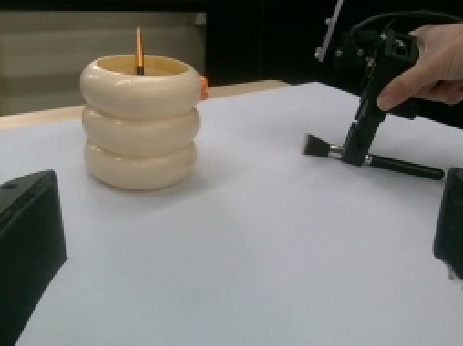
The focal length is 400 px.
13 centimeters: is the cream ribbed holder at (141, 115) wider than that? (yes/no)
no
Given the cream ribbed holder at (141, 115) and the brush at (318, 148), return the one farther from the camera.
brush
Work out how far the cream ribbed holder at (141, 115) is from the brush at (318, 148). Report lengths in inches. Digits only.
8.7
